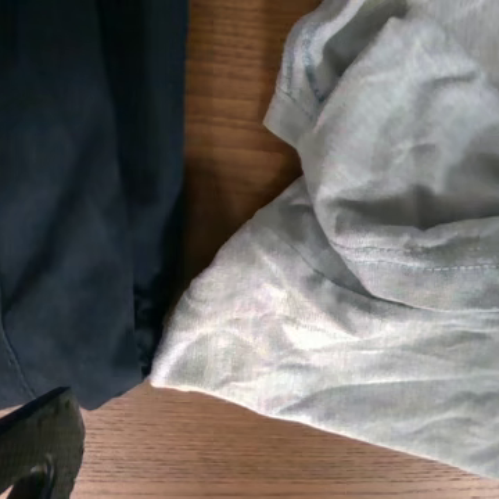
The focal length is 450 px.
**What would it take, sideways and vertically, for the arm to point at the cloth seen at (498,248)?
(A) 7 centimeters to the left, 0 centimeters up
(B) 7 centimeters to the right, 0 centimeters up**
B

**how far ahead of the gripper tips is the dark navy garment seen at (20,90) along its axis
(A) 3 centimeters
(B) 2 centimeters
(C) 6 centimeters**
C

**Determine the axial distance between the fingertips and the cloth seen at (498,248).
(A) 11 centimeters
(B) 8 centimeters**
B

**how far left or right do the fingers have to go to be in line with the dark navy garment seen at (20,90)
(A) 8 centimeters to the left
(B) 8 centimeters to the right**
A

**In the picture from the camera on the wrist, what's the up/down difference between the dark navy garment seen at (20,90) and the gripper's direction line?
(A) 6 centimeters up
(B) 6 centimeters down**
A

